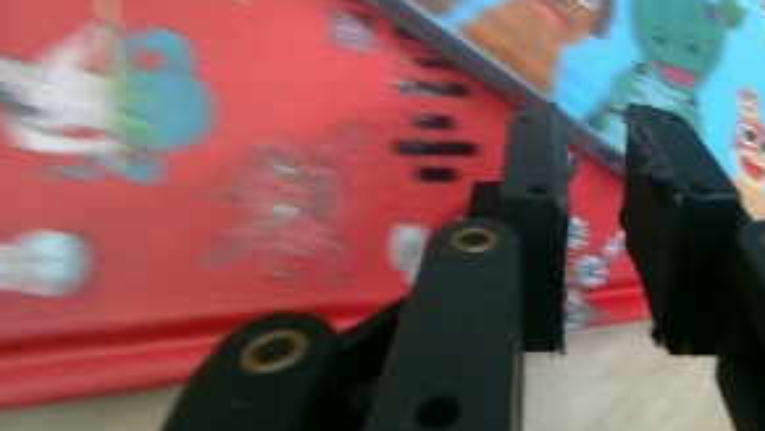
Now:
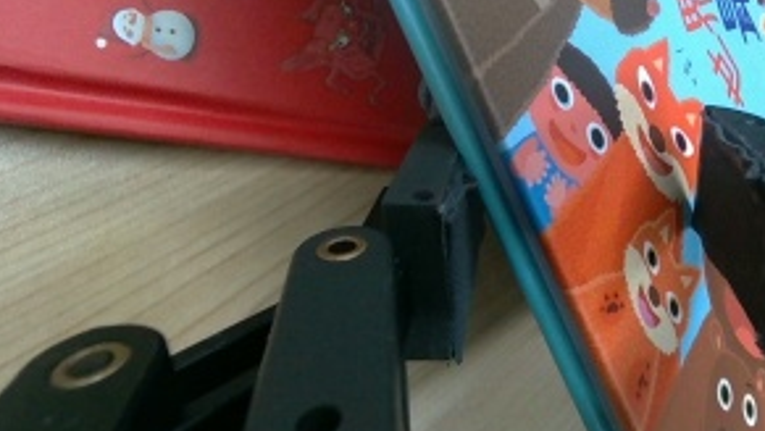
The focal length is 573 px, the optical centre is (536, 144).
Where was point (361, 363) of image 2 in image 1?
on the gripper
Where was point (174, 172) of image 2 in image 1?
[94, 420]
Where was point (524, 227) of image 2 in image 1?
moved
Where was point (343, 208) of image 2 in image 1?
hidden
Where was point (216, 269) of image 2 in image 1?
out of view
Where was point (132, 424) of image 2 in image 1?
on the gripper
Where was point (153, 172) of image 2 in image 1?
[65, 427]
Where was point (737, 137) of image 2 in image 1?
moved
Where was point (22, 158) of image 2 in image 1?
out of view
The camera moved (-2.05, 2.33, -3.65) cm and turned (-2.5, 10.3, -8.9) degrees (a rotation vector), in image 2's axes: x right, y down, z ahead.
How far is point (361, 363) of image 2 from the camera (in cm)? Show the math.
In image 1: it moves with the camera, so can't triangulate
Depth ≈ 5.4 cm
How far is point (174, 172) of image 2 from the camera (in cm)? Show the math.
In image 1: (94, 420)
Lens distortion: small
Corrected for the turn = (94, 420) rotated by (2.5, -10.3, 8.9) degrees = (-133, 346)
Disparity in x = -133 − 174 = -307 px
Pixels from centre = -133 − 536 = -669 px
Depth = (focal length × move right − pixels from centre × move ahead) / disparity = (573 × (-2.05) − (-669) × (-3.65)) / (-307) = (-1174.65 − 2441.85) / (-307) = -3616.5 / (-307) = 11.8 cm
